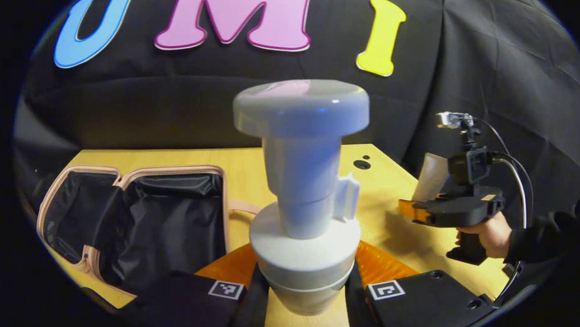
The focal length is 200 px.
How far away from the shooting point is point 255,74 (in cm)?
41.4

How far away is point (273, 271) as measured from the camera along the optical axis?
3.20 inches

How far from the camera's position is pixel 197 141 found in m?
0.494

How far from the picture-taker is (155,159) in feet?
1.583

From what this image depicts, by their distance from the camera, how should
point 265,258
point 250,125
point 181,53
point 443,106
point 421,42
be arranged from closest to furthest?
point 250,125, point 265,258, point 181,53, point 421,42, point 443,106

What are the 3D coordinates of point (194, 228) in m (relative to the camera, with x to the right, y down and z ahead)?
(-0.171, 0.132, 0.307)

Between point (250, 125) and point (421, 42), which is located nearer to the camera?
point (250, 125)

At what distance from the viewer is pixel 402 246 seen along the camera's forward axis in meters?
0.307

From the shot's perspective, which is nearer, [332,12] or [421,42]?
[332,12]

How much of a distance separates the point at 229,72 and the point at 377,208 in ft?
1.588

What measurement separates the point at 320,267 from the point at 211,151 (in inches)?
21.51

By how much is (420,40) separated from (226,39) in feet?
1.990

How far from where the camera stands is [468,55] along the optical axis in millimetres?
429

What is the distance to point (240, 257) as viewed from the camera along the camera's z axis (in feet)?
0.370

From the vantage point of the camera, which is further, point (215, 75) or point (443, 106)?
point (443, 106)

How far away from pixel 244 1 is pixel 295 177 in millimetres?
458

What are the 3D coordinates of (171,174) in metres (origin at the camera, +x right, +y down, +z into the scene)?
(-0.245, 0.031, 0.357)

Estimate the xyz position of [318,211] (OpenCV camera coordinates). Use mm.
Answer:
(10, 20, 72)

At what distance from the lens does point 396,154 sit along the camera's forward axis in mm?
738

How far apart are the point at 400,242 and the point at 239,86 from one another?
515 mm

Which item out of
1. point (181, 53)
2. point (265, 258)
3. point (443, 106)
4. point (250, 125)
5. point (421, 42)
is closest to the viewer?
point (250, 125)

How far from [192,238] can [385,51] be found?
69.1cm

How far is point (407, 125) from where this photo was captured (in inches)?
25.60
